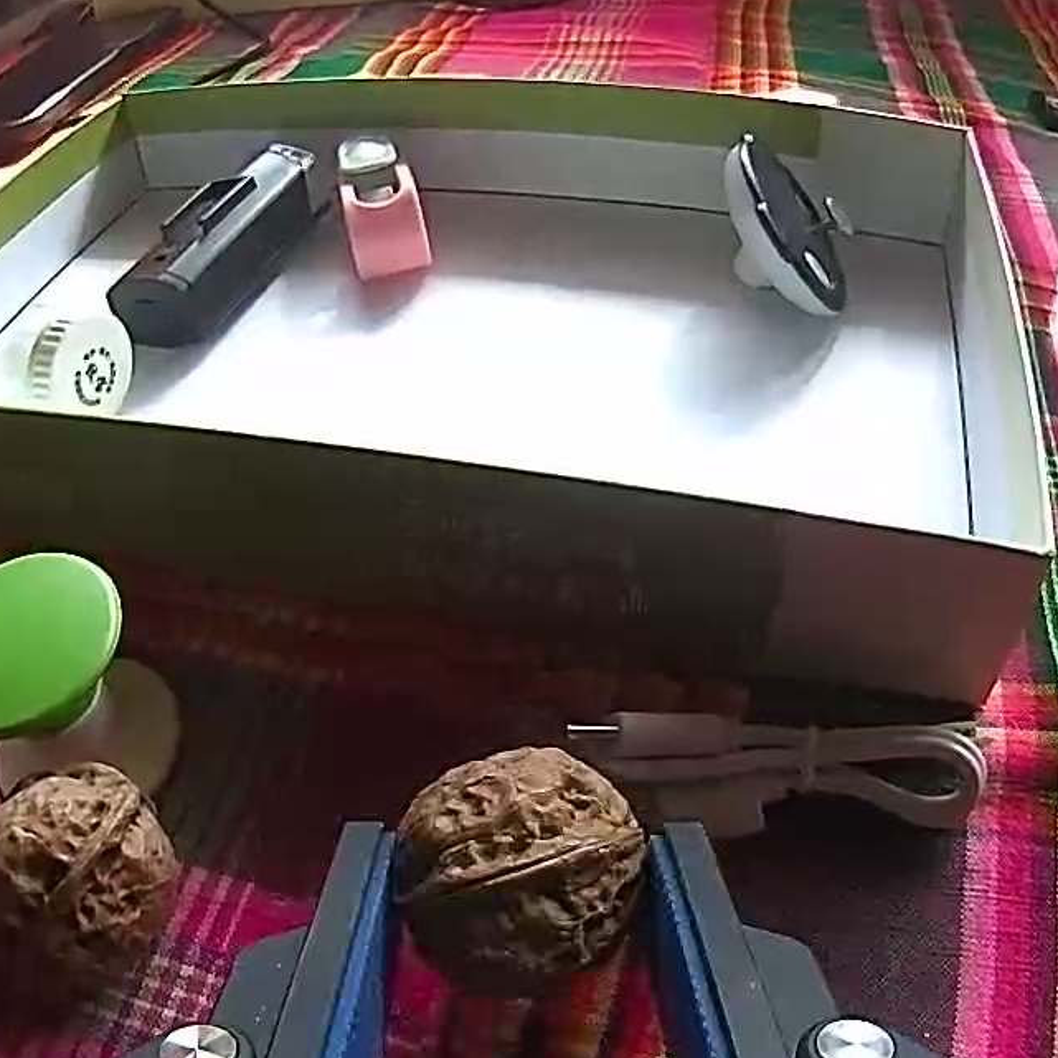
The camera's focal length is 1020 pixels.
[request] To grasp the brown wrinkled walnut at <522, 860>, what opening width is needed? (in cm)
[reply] 2.9cm
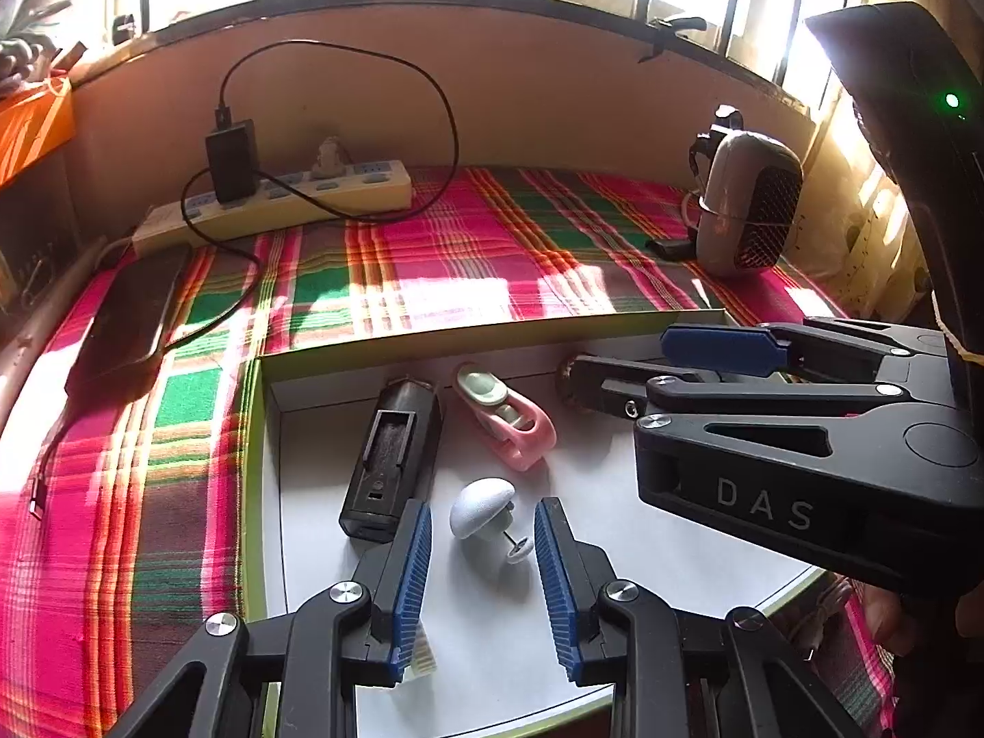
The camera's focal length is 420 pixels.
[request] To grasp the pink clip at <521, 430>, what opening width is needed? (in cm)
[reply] 2.0cm
